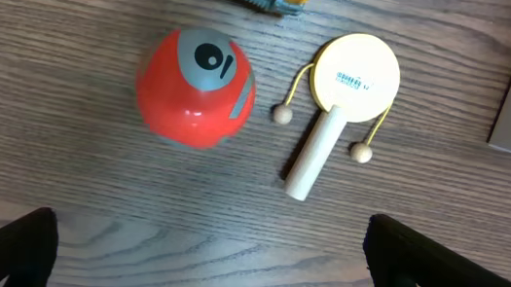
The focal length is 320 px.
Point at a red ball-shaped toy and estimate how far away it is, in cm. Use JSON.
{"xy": [196, 81], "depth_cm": 12.8}
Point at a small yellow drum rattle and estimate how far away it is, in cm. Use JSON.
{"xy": [355, 72], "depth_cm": 17.8}
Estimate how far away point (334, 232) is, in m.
0.207
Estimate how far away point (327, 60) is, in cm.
17.7
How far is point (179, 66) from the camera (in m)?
0.129
